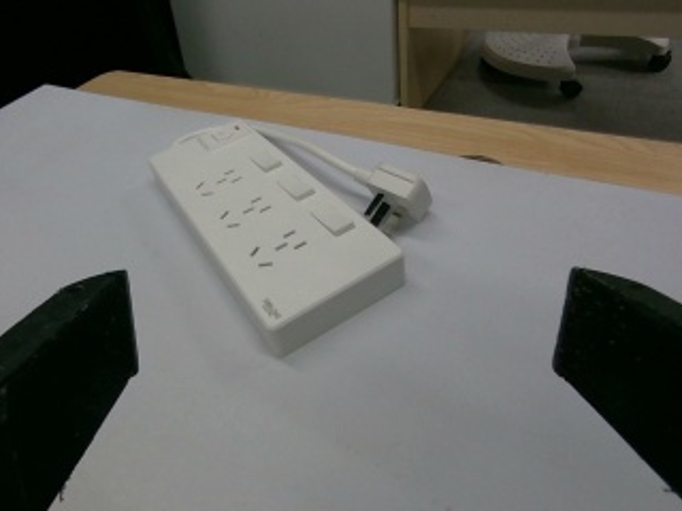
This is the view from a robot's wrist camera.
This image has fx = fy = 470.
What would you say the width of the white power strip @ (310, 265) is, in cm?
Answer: approx. 8.5 cm
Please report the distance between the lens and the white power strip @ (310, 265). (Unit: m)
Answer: approx. 0.254 m
